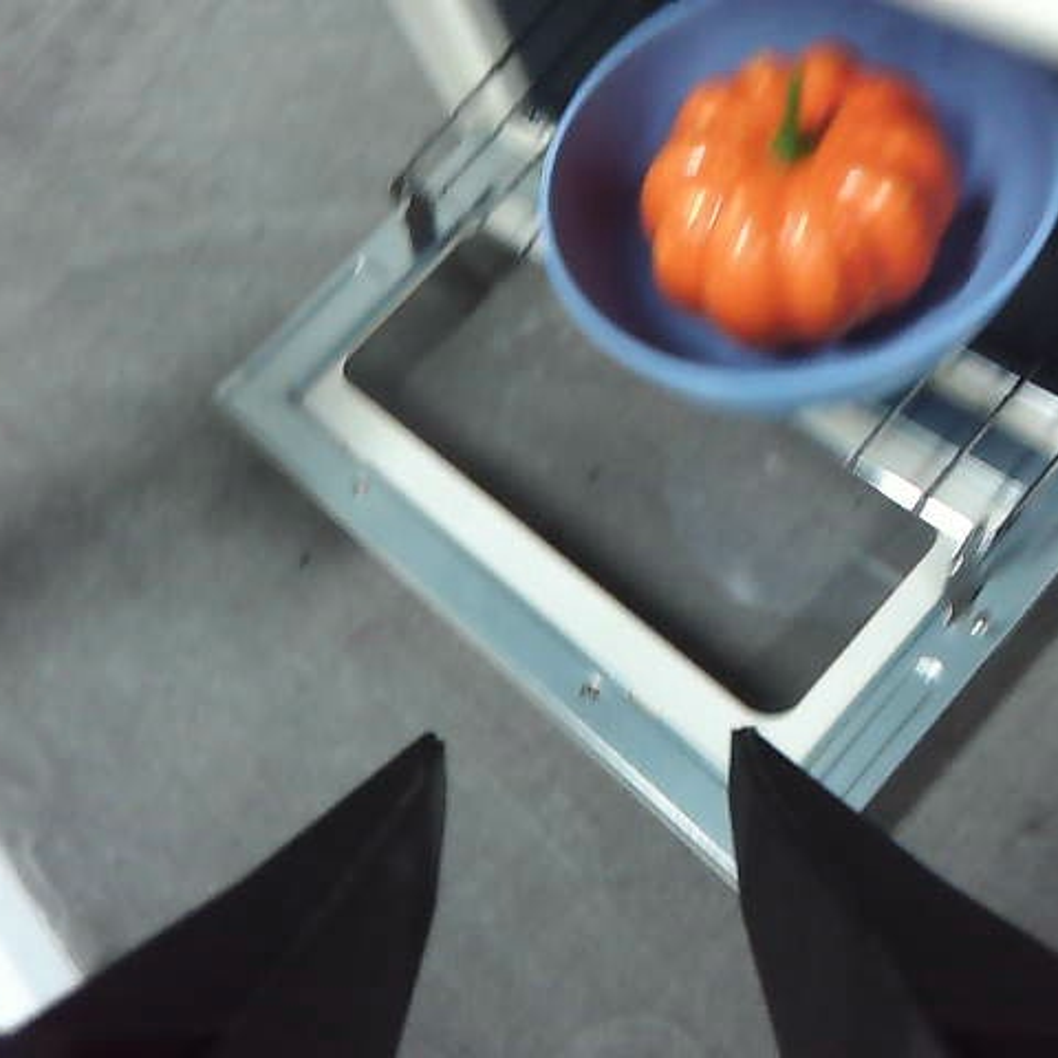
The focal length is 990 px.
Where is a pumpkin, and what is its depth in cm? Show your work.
Position in the image: (799, 186)
Endpoints: (727, 334), (872, 67)
Apparent span = √((872 - 727)² + (334 - 67)²) = 304 px
Actual span ≈ 7.9 cm
Distance from the camera = focal length · actual span / apparent span = 990 · 7.9 / 304 = 25.7 cm
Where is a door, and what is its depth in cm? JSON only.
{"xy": [523, 596], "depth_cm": 33.6}
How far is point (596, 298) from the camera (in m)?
0.27
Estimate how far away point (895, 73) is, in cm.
28.0
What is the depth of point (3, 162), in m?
0.54
